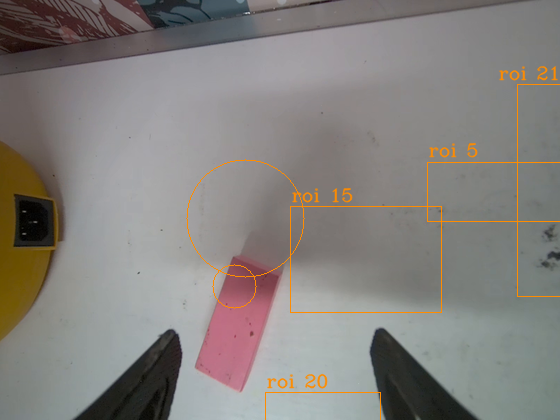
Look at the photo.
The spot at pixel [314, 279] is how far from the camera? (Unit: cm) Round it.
The distance from the camera to the spot at pixel [314, 279] is 14 cm.

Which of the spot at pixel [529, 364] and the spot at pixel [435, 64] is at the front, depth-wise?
Of the spot at pixel [529, 364] and the spot at pixel [435, 64], the one in front from the camera's view is the spot at pixel [529, 364].

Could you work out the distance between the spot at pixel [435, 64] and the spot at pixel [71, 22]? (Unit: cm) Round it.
From the spot at pixel [435, 64] to the spot at pixel [71, 22] it is 29 cm.

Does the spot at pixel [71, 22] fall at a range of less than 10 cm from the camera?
No

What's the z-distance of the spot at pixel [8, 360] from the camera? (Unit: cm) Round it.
The spot at pixel [8, 360] lies at roughly 16 cm from the camera.

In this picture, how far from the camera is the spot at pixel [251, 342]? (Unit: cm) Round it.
The camera sees the spot at pixel [251, 342] at a depth of 13 cm.

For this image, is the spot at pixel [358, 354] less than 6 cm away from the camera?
No

